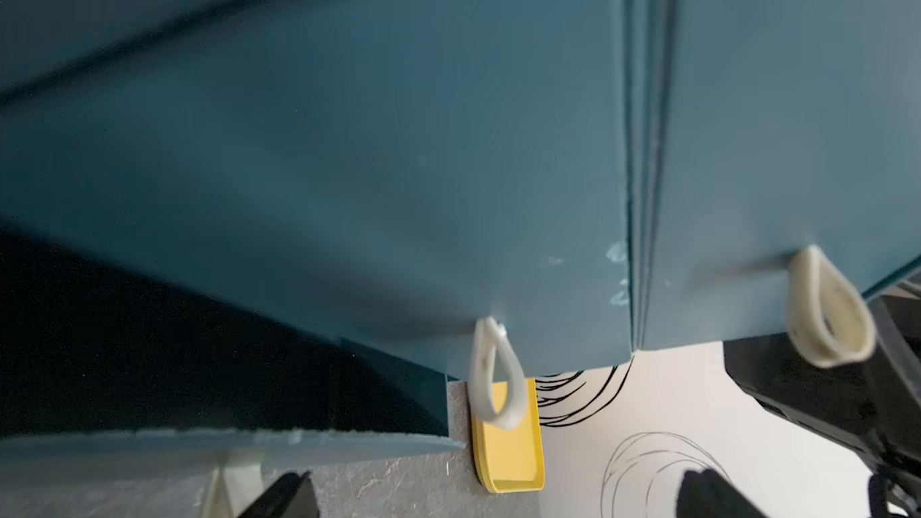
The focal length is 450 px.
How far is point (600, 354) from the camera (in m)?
0.163
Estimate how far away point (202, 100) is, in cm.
4.3
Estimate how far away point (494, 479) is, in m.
0.439
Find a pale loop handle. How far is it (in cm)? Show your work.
Position in the image: (489, 332)
Endpoints: (469, 373), (523, 373)
Apparent size = 523 − 469 = 54 px
Real size ≈ 1.3 cm
Depth = focal length × real size ÷ apparent size = 450 × 1.3 ÷ 54 = 10.8 cm
